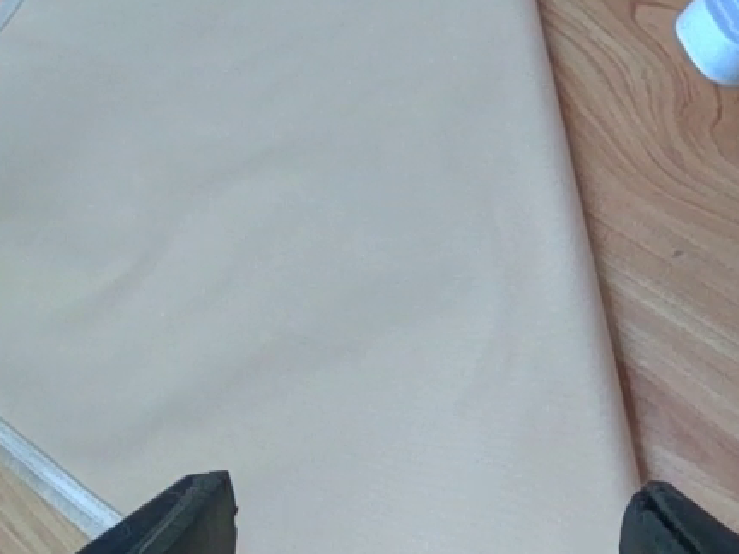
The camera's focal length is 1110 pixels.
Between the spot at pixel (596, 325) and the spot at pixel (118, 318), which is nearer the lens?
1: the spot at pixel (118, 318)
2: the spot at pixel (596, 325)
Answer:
2
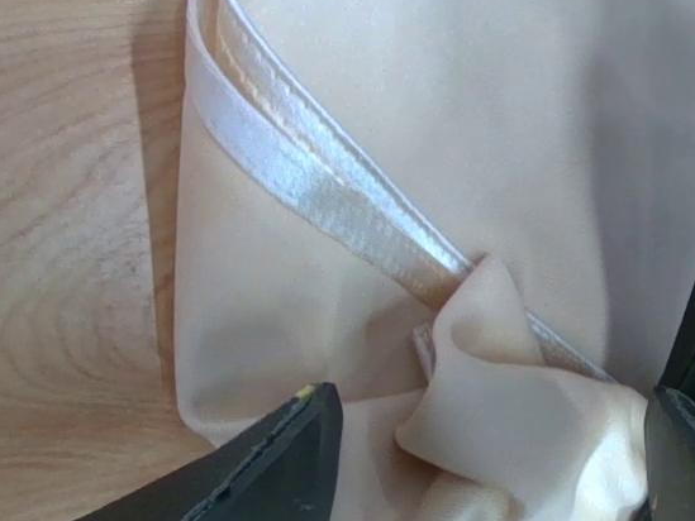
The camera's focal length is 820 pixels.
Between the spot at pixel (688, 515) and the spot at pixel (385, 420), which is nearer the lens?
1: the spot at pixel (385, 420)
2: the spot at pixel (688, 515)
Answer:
2
